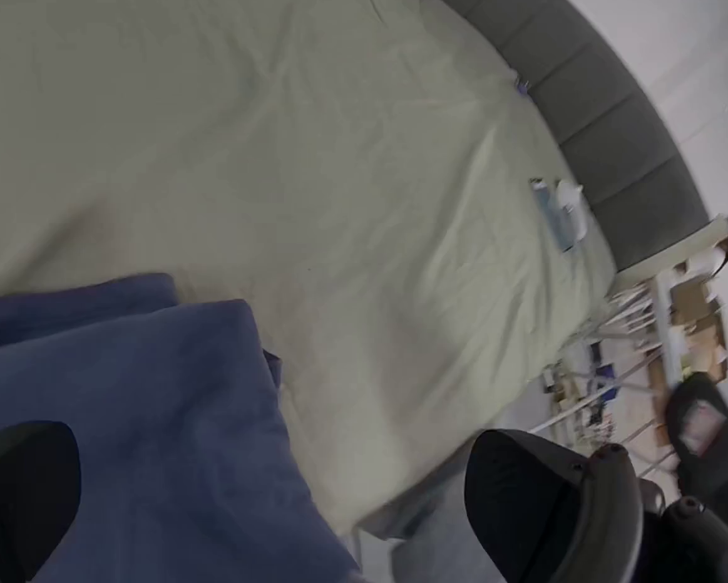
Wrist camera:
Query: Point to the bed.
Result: (131, 94)
